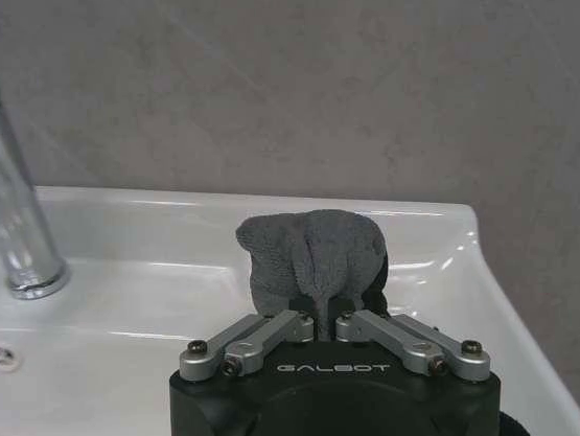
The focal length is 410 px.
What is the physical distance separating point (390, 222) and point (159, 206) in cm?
21.8

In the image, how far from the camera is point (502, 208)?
1.332 feet

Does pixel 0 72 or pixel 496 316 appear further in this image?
pixel 0 72

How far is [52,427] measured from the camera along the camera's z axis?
34.8cm

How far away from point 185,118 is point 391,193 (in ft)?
0.682

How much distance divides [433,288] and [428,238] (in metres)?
0.047

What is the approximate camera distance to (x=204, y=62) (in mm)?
348

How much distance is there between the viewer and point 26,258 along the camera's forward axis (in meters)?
0.353

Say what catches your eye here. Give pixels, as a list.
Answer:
- towel (312,255)

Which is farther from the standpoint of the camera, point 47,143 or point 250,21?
point 47,143

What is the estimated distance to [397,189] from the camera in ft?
1.308

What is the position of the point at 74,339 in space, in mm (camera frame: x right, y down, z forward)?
(-175, 99, 337)

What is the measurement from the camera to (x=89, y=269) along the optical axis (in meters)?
0.399

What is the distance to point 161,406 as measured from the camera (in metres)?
0.337

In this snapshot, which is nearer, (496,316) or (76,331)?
(496,316)

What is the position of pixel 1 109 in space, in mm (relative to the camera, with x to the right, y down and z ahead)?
(-213, -81, 304)

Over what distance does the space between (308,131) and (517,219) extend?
0.764ft

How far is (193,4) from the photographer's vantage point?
0.327 metres
